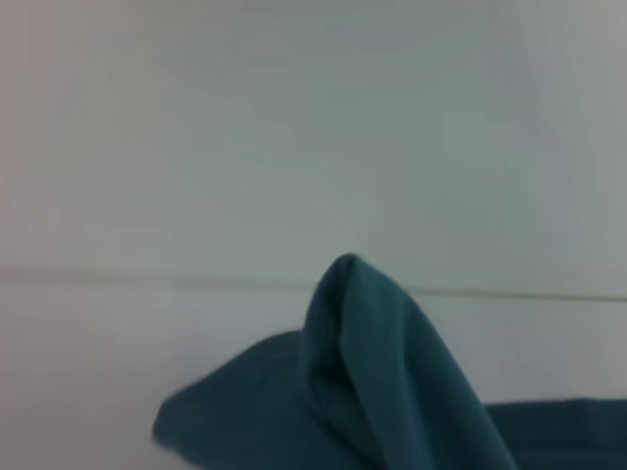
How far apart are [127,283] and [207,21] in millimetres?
232

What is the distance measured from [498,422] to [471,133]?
219 millimetres

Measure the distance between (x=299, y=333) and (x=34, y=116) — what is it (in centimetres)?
19.9

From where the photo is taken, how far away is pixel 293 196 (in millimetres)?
443

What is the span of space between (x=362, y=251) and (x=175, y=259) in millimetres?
104

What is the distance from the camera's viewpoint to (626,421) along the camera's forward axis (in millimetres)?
389

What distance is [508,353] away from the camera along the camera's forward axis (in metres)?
0.403

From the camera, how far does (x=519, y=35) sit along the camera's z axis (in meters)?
0.625

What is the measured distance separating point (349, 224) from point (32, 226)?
0.170m

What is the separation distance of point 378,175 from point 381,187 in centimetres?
1.1

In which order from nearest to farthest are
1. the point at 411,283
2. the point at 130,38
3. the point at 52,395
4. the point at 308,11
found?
1. the point at 52,395
2. the point at 411,283
3. the point at 130,38
4. the point at 308,11

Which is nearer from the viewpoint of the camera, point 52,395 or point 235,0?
point 52,395

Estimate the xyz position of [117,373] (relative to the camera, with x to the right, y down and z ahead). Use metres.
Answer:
(-0.088, 0.062, 0.346)

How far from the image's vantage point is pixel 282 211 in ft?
1.423

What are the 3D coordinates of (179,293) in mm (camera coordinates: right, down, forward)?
(-67, 29, 381)

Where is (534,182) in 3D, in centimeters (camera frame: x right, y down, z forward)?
(14.5, -3.4, 50.3)

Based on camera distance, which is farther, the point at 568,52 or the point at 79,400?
the point at 568,52

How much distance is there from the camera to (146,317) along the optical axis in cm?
36.8

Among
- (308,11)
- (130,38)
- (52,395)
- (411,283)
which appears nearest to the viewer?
(52,395)

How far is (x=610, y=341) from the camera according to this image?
42.6 cm

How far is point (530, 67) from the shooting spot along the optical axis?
0.596m

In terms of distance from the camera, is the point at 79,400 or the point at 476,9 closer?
the point at 79,400

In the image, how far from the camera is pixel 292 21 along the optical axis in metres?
0.560
